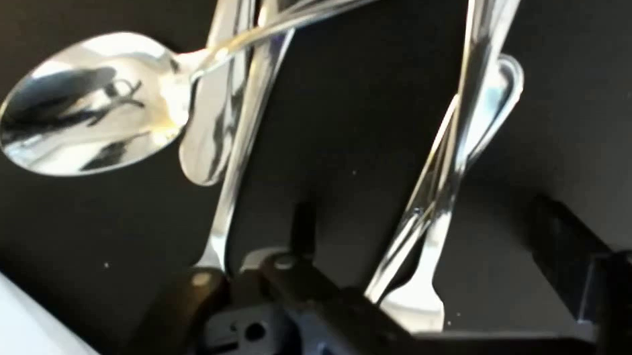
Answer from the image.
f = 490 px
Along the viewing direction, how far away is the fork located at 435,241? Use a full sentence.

The scene depth at the fork located at 435,241 is 167 mm.

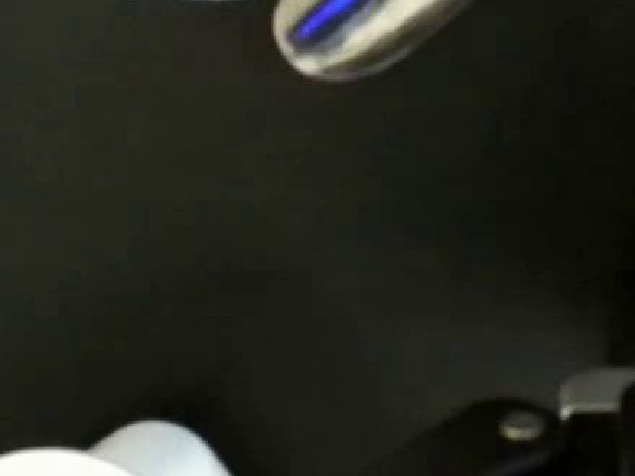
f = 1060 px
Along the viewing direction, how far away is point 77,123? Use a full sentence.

The scene depth at point 77,123 is 178 mm.

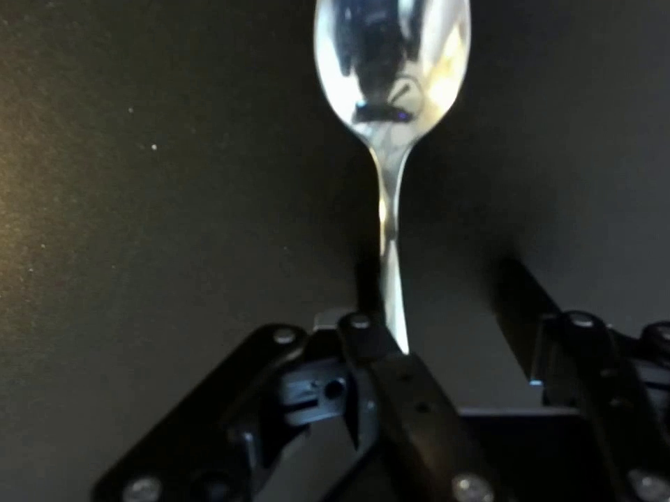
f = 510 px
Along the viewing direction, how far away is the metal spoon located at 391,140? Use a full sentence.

The scene depth at the metal spoon located at 391,140 is 138 mm.

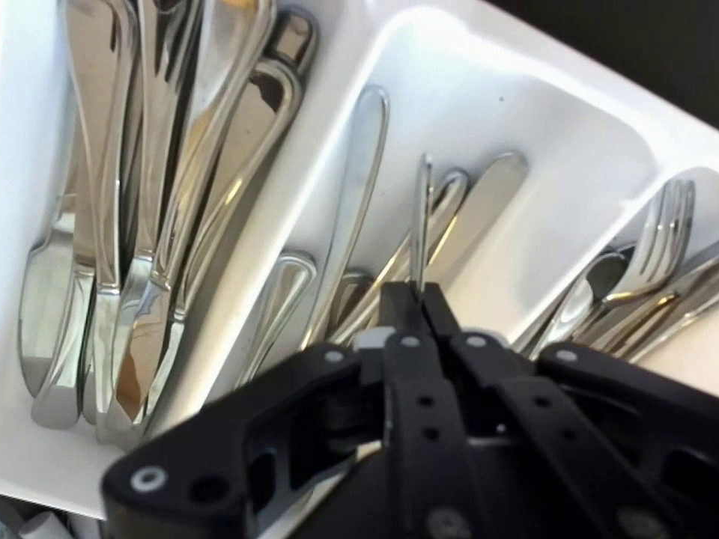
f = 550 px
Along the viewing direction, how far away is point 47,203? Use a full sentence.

The scene depth at point 47,203 is 204 mm.

